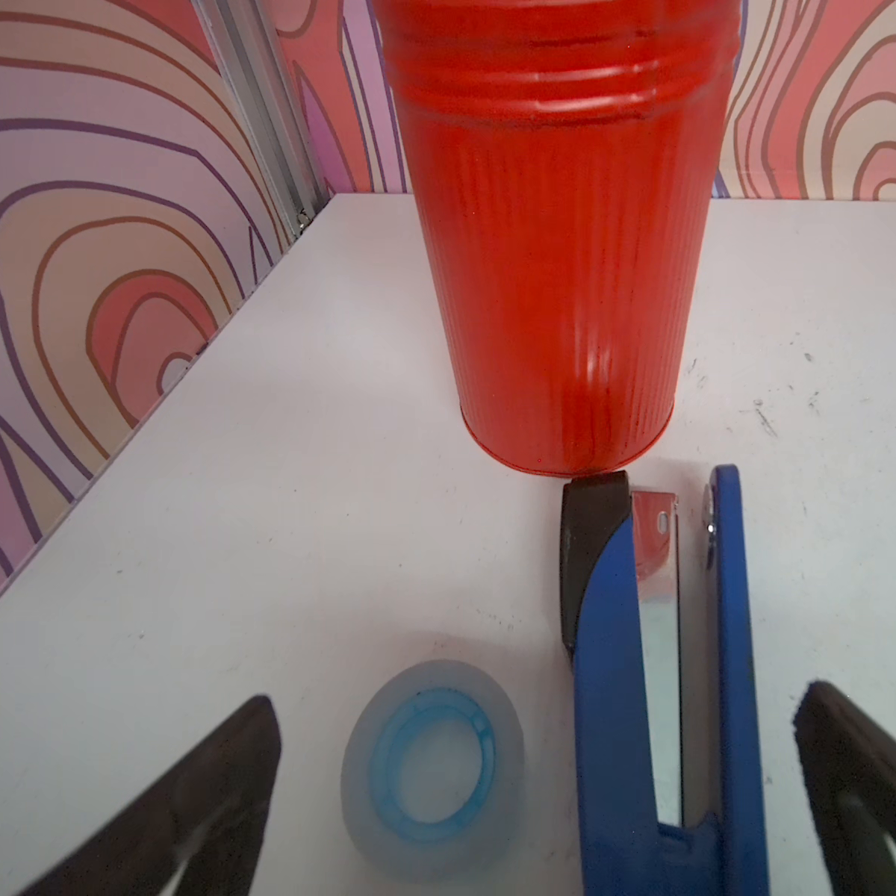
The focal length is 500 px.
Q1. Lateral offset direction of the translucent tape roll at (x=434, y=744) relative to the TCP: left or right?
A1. left

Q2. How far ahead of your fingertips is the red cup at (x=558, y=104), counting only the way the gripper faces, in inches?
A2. 3 inches

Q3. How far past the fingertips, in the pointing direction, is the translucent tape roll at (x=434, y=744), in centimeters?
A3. 3 centimeters

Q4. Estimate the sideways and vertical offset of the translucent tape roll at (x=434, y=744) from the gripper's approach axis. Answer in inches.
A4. 1 inch left / 2 inches down

